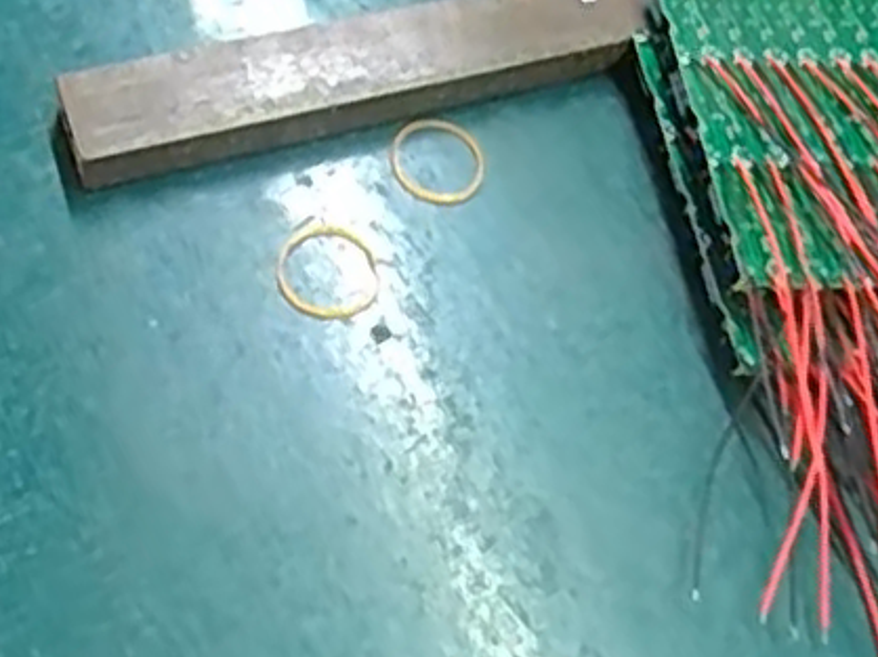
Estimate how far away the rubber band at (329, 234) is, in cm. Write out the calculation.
Edge pixels: (275, 275), (379, 275)
Real size ≈ 3.1 cm
Size in pixels = 379 − 275 = 104 px
Focal length ≈ 1190 px
Distance = focal length × real size / size in pixels = 1190 × 3.1 / 104 = 35.5 cm
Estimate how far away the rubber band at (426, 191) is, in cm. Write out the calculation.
Edge pixels: (389, 162), (485, 162)
Real size ≈ 3.0 cm
Size in pixels = 485 − 389 = 96 px
Distance = focal length × real size / size in pixels = 1190 × 3.0 / 96 = 37.2 cm
